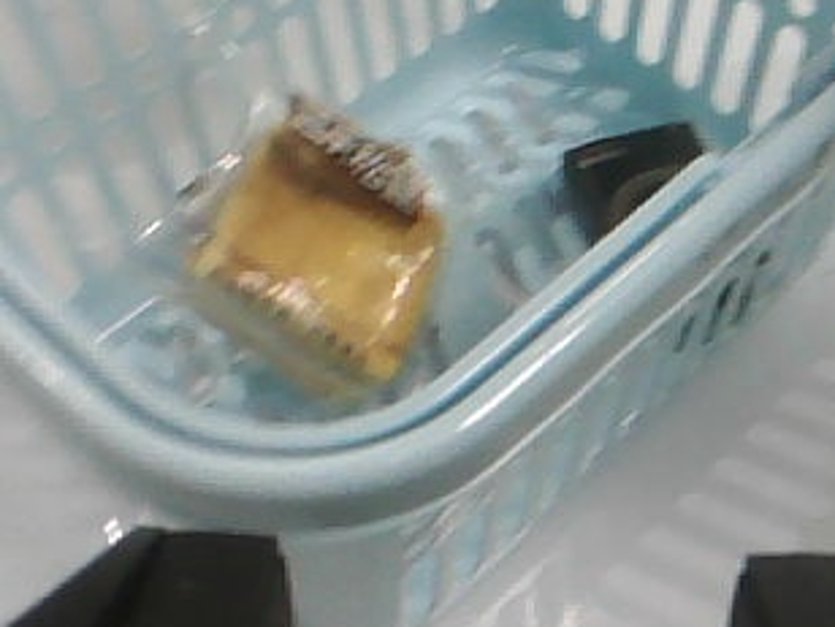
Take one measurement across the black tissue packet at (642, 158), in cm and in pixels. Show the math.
Real size ~ 5.7 cm
Edge pixels: (569, 203), (692, 129)
Apparent size = sqrt((692 - 569)**2 + (203 - 129)**2) = 144 px
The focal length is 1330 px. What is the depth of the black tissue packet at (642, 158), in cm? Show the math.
Distance from the camera = focal length * real size / apparent size = 1330 * 5.7 / 144 = 52.6 cm
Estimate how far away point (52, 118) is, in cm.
41.0
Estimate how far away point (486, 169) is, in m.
0.526
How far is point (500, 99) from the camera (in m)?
0.549
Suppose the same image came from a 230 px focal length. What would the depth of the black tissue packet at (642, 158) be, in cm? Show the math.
Distance from the camera = focal length * real size / apparent size = 230 * 5.7 / 144 = 9.1 cm
